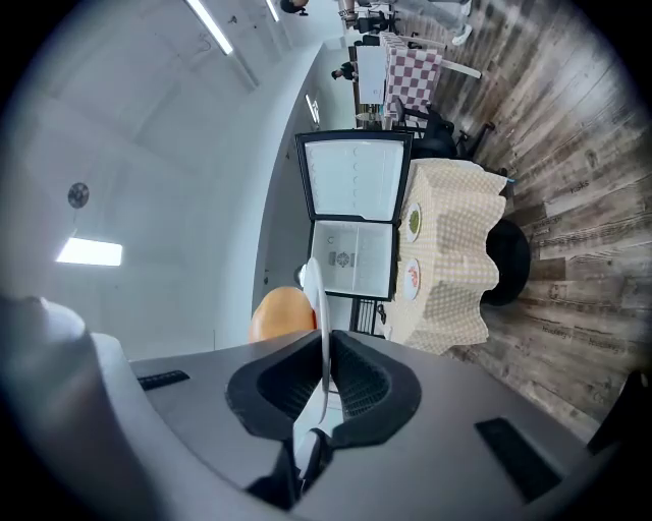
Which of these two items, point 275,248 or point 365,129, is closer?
point 365,129

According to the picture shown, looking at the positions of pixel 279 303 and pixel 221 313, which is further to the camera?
pixel 221 313

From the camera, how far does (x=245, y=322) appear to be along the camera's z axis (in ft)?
5.80

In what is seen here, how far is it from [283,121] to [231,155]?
1.04m

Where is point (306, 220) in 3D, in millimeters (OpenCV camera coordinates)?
(-617, -1142, 4453)

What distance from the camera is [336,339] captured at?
0.308ft

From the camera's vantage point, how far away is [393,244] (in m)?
0.76

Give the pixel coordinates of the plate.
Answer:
[322, 332]

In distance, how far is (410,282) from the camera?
0.54 metres

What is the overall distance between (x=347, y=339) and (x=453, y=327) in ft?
1.77

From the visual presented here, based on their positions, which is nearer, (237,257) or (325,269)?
(325,269)

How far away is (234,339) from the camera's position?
5.898 ft

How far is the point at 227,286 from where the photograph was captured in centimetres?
187.9

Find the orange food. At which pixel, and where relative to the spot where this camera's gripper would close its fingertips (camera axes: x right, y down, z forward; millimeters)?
[279, 312], offset (-33, -7, 18)

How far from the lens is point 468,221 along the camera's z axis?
0.36 metres

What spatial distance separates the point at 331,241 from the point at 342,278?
0.848ft

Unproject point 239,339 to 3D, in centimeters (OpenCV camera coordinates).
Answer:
(-117.2, 108.8, 177.6)

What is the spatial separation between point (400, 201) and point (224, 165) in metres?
2.86

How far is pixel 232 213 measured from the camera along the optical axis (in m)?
1.96
